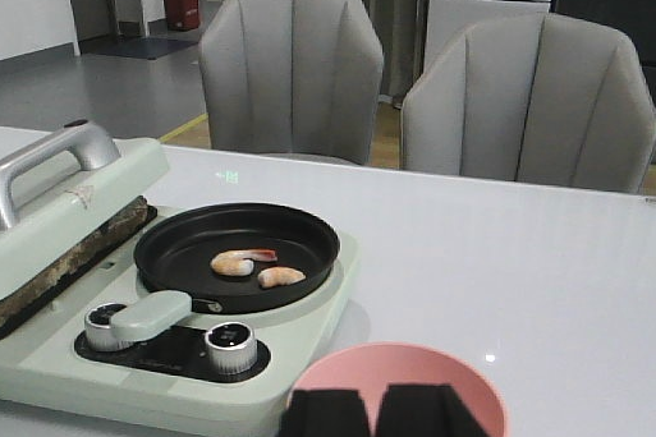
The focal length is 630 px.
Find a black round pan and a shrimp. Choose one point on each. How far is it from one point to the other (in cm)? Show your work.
Black round pan: at (175, 252), depth ≈ 54.4 cm
Shrimp: at (275, 276), depth ≈ 50.2 cm
Offset in the image plane ≈ 9.3 cm
Depth offset = 54.4 − 50.2 = 4.2 cm
Distance = √(offset in the image plane² + depth offset²) = √(9.3² + 4.2²) = 10.2 cm
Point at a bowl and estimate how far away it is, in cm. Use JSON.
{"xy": [366, 367], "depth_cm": 43.2}
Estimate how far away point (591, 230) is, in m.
0.75
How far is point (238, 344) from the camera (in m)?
0.40
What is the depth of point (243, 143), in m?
1.78
